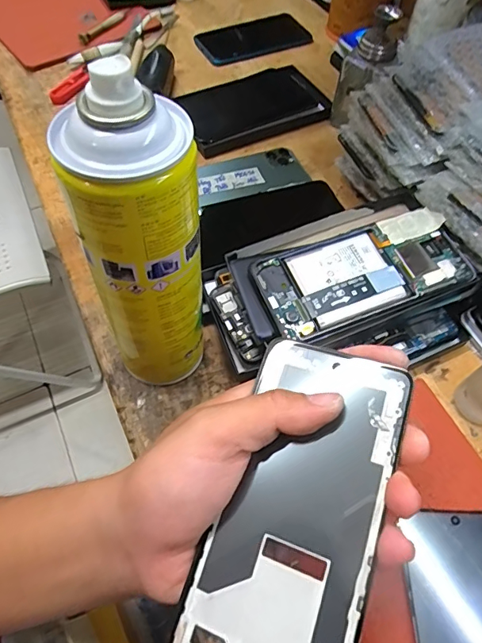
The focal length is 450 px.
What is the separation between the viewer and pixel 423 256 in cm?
33.4

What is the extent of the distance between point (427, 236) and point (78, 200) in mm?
263

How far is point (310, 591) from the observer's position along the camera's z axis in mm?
194

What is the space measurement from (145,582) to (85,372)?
0.94 metres

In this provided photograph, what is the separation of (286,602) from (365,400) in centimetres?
9.3

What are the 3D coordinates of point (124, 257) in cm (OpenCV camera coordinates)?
(-5.6, -3.1, 21.6)

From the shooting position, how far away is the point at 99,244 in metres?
0.21

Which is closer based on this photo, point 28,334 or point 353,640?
point 353,640

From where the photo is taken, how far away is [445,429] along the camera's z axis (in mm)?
335

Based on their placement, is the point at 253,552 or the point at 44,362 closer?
the point at 253,552

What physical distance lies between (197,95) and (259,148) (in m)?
0.10

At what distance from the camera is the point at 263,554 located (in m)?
0.20

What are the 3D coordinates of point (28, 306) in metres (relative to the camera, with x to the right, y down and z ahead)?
(-0.547, -0.039, 1.154)

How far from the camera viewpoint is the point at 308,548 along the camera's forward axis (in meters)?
0.20

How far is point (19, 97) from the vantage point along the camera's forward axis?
1.632 feet

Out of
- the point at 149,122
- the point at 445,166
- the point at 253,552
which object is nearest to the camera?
the point at 149,122

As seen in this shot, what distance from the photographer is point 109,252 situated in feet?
0.70

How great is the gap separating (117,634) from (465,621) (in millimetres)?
230

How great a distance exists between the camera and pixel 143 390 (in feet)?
1.12

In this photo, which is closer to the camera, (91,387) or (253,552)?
(253,552)

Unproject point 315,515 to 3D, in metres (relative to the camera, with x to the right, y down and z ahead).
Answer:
(0.033, 0.087, 0.205)

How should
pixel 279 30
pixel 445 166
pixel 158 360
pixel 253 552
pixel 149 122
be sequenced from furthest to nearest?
pixel 279 30, pixel 445 166, pixel 158 360, pixel 253 552, pixel 149 122

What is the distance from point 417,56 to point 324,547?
0.36 meters
